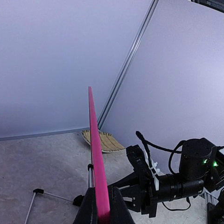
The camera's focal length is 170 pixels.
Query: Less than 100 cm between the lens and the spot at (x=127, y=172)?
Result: yes
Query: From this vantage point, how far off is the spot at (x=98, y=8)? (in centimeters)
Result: around 55.7 cm
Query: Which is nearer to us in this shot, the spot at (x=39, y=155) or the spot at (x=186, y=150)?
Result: the spot at (x=186, y=150)
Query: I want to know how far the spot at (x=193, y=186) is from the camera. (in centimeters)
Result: around 27.5 cm
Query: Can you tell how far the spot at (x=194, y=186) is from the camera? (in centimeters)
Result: around 27.5 cm
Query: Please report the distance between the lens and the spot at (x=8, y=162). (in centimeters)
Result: around 37.4 cm
